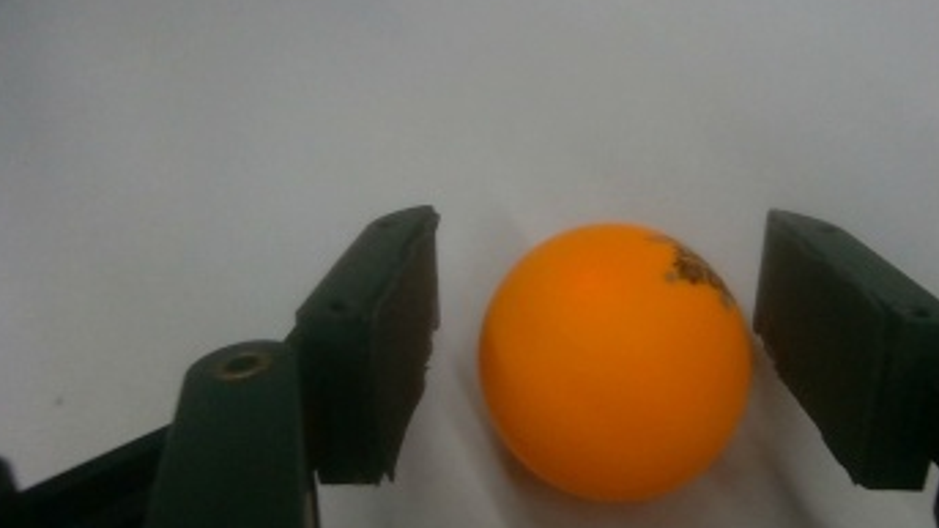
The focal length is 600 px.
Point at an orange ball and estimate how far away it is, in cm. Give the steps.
Location: (617, 359)
Edge pixels: (615, 225), (615, 502)
Apparent size = 502 - 225 = 277 px
Physical size ≈ 3.8 cm
Depth = focal length · physical size / apparent size = 600 · 3.8 / 277 = 8.2 cm
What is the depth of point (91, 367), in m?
0.117
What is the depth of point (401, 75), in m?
0.155
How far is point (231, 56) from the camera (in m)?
0.161
